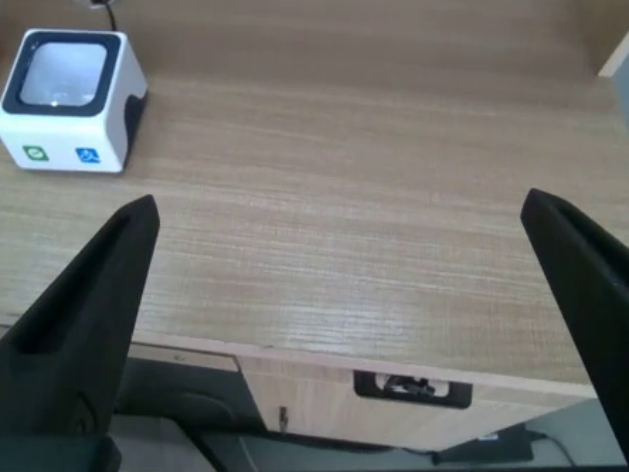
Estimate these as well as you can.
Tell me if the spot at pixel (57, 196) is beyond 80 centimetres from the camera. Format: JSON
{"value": false}
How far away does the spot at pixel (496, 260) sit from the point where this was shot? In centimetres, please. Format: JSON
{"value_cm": 38.4}
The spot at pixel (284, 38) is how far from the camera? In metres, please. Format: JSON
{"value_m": 0.515}
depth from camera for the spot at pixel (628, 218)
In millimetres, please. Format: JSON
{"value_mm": 412}
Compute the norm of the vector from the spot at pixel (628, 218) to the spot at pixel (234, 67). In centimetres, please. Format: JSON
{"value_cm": 40.6}
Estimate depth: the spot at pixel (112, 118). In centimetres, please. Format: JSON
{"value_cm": 38.4}
